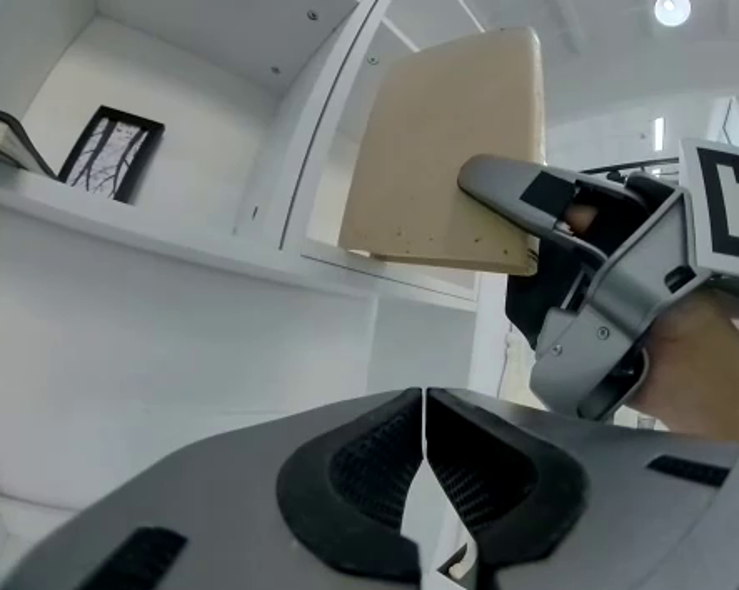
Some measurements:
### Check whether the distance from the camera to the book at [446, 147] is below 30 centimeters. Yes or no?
yes

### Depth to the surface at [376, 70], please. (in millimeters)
Roughly 283 millimeters.

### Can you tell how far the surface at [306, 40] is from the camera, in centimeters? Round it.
It's 25 centimeters away.

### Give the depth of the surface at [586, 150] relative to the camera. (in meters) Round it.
Around 2.82 meters.

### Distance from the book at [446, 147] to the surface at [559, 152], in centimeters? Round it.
It's about 510 centimeters.

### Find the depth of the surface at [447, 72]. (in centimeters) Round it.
That's 16 centimeters.

